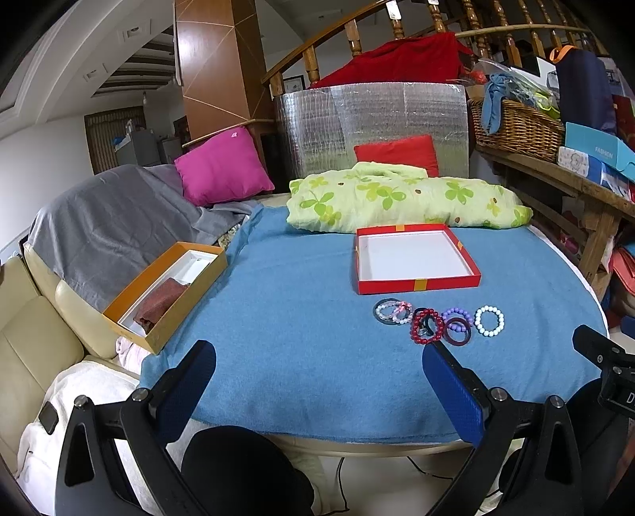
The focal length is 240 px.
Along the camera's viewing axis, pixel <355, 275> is 548 millimeters out.
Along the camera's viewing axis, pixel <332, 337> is 414 millimeters out.
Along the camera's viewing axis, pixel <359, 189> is 714 millimeters out.
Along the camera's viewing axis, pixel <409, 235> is 655 millimeters out.
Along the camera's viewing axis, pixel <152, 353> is 428 millimeters out.
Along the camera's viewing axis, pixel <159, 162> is 3559 millimeters out.
